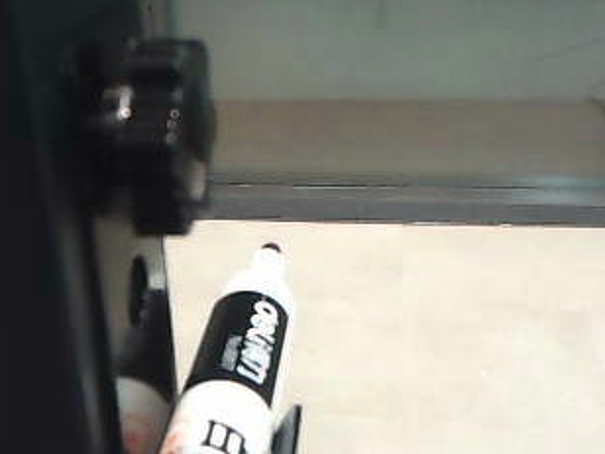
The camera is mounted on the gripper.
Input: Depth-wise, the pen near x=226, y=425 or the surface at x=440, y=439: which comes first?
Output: The nearer one is the pen near x=226, y=425.
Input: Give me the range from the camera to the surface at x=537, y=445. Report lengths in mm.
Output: Roughly 1325 mm from the viewpoint.
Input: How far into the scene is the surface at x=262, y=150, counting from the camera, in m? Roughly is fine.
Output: The camera is 1.87 m from the surface at x=262, y=150.
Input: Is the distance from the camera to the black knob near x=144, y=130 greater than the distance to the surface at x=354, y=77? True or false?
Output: false
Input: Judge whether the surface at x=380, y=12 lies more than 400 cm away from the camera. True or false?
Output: false
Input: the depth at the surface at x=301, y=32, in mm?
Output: Roughly 1743 mm from the viewpoint.
